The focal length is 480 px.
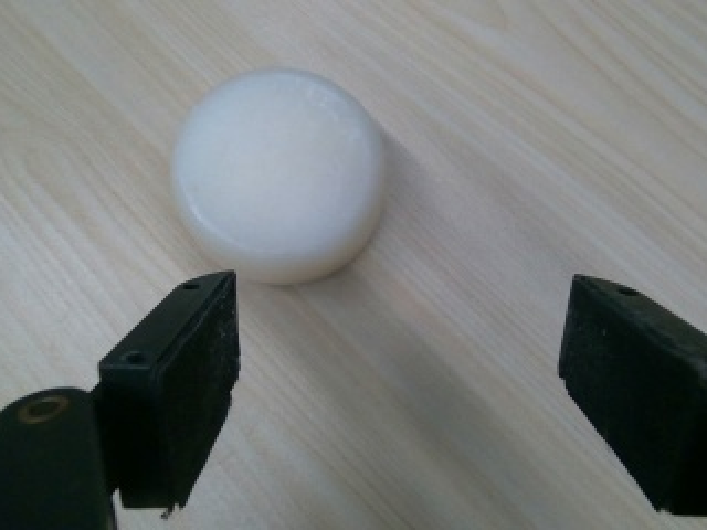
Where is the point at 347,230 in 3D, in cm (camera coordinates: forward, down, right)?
(14.0, -1.0, -0.2)

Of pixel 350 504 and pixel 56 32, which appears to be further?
pixel 56 32

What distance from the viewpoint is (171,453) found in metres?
0.07

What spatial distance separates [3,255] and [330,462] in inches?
5.38

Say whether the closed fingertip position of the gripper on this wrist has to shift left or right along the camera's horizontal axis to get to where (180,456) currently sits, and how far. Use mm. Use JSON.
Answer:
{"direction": "left", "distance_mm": 34}

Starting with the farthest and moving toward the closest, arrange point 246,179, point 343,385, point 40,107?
point 40,107 → point 343,385 → point 246,179

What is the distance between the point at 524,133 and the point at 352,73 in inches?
2.71

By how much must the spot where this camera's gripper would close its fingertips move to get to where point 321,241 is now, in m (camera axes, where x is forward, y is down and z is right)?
(0.026, -0.013, -0.018)

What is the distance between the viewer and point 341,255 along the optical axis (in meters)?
0.14

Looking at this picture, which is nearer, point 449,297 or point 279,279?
point 279,279

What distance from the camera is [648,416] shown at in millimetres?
73

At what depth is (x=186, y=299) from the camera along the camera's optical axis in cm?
8.4

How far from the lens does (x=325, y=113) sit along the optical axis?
143 millimetres

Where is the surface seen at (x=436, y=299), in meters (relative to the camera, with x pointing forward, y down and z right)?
(0.167, 0.012, 0.029)

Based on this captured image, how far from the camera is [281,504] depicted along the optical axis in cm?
15.4

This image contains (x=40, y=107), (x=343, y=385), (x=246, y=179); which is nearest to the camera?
(x=246, y=179)

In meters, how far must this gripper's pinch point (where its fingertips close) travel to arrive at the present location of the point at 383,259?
0.06

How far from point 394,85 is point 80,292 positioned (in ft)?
0.45

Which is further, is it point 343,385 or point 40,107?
point 40,107

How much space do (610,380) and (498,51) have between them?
0.15 meters

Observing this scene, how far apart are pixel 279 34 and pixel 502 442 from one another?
0.560 feet

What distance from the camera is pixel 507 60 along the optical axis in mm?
185

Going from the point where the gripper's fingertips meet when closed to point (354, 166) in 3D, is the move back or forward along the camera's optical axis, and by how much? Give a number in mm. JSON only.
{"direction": "forward", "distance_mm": 28}

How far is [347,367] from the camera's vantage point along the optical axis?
162 mm

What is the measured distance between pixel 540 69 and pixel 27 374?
0.22 meters

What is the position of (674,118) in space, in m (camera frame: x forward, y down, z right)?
(0.180, -0.055, 0.121)

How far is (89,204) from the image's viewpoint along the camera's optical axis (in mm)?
174
